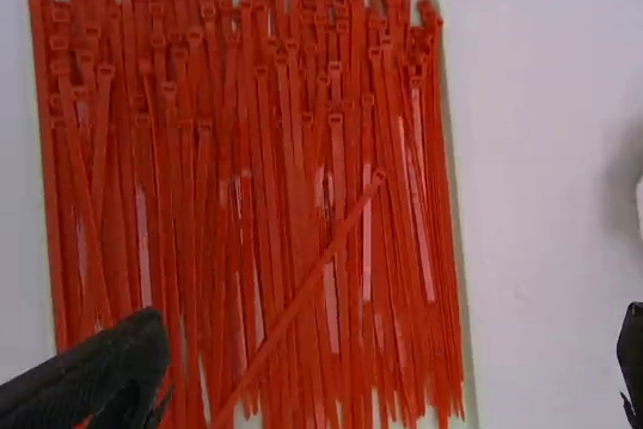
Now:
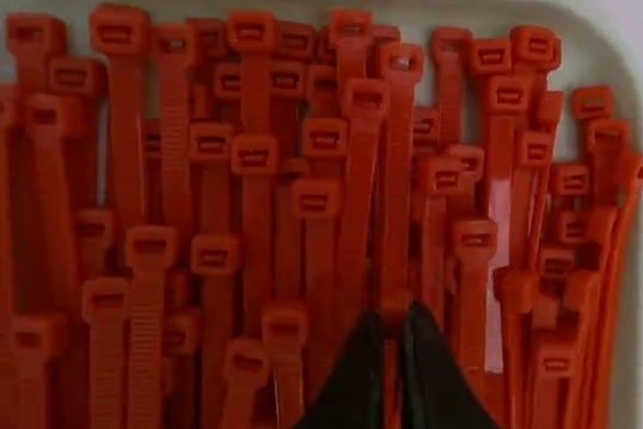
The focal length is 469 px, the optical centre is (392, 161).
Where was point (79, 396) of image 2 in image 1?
[273, 91]
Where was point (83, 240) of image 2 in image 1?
[269, 46]
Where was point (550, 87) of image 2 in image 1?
[408, 0]
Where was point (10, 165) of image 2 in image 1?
[248, 23]
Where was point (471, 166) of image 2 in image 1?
[383, 23]
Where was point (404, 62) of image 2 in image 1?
out of view
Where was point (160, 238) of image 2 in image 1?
[293, 43]
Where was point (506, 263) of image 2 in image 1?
[398, 53]
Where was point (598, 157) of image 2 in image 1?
[426, 20]
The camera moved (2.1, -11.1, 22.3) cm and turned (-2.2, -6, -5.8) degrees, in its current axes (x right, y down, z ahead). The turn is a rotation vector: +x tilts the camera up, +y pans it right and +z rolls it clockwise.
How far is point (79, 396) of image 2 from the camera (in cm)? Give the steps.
Same point in image 1: (273, 91)
Lens distortion: small
Without the rotation = (273, 91) rotated by (2.2, 6, 5.8) degrees = (332, 65)
Disparity in y = 65 - 396 = -331 px
Pixels from centre = 65 - 161 = -96 px
Depth = (focal length * move down - pixels from centre * move ahead) / disparity = (469 * (-11.1) - (-96) * 22.3) / (-331) = (-5205.9 - (-2140.8)) / (-331) = -3065.1 / (-331) = 9.3 cm
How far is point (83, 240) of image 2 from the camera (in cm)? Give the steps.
Same point in image 1: (269, 46)
Lens distortion: small
Without the rotation = (269, 46) rotated by (2.2, 6, 5.8) degrees = (332, 20)
Disparity in x = 332 - 83 = 249 px
Pixels from centre = 332 - 392 = -60 px
Depth = (focal length * move right - pixels from centre * move ahead) / disparity = (469 * 2.1 - (-60) * 22.3) / 249 = (984.9 - (-1338)) / 249 = 2322.9 / 249 = 9.3 cm
